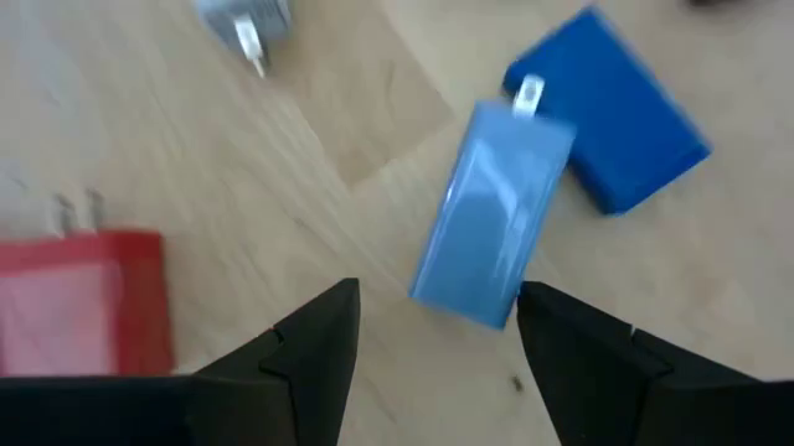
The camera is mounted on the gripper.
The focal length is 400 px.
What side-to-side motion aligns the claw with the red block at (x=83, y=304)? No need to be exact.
11 cm left
